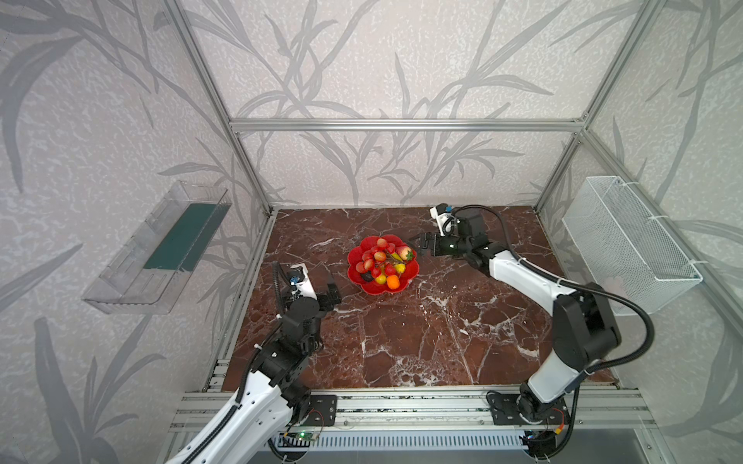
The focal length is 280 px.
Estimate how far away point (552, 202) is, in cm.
120.1
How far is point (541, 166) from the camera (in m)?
1.13
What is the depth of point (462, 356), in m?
0.85
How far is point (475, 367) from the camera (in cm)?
82.8
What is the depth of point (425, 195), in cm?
121.8
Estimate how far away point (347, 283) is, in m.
1.00
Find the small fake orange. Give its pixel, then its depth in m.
(392, 281), 0.957 m
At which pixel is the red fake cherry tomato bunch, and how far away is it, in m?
(375, 261), 0.955 m
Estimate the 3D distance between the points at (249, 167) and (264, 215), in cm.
25.2
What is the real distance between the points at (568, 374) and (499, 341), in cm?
34.6
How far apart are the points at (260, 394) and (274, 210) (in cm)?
88.4
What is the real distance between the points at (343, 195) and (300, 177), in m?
0.19
